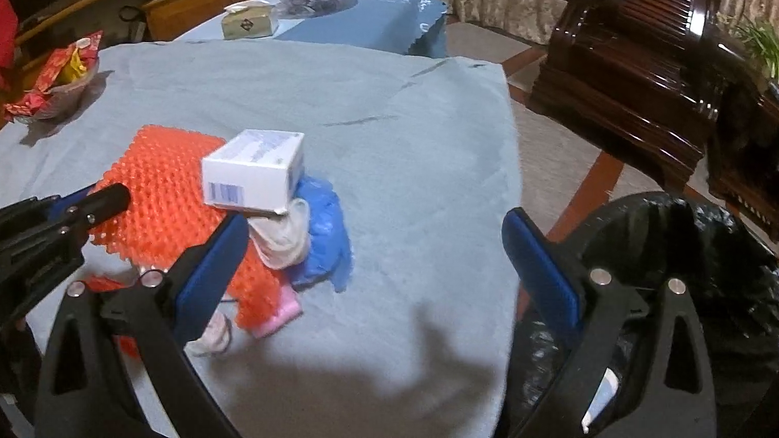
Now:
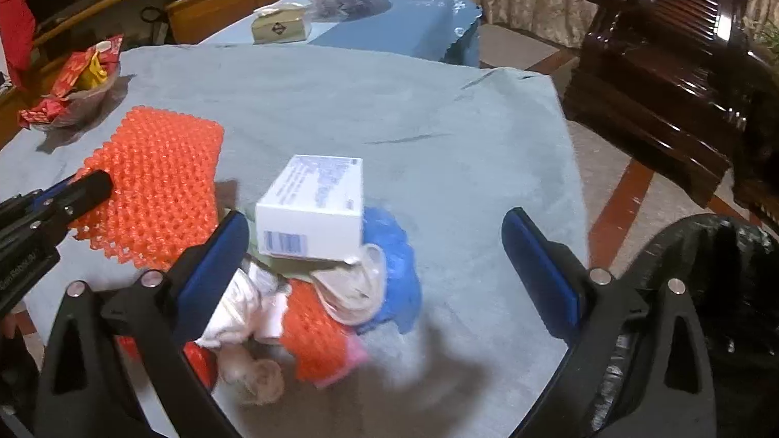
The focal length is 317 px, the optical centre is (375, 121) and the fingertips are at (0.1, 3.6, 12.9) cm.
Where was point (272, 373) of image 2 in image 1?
[218, 323]
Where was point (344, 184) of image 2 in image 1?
[280, 149]
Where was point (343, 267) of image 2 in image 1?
[274, 218]
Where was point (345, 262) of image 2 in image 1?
[275, 212]
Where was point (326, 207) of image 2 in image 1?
[258, 162]
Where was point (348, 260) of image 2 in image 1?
[278, 210]
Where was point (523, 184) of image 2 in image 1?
[461, 160]
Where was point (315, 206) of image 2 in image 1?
[250, 161]
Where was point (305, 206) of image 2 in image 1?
[241, 161]
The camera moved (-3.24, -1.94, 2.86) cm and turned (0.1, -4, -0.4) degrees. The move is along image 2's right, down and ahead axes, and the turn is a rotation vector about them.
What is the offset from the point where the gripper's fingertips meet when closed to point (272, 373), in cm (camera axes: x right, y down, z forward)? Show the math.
Match in image 1: (218, 323)
Lens distortion: too large to triangulate
Depth by eye ≈ 14.0 cm
Right of the camera ≈ -6.3 cm
Down from the camera ≈ 15.4 cm
Offset = (right, down, depth) − fingertips = (-6.3, 15.4, 14.0) − (0.1, 3.6, 12.9) = (-6.4, 11.8, 1.1) cm
Between the fingers? no
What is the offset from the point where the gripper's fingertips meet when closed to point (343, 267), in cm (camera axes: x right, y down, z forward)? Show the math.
Match in image 1: (274, 218)
Lens distortion: too large to triangulate
Depth by eye ≈ 15.2 cm
Right of the camera ≈ -1.6 cm
Down from the camera ≈ 7.6 cm
Offset = (right, down, depth) − fingertips = (-1.6, 7.6, 15.2) − (0.1, 3.6, 12.9) = (-1.7, 4.0, 2.3) cm
Between the fingers? no
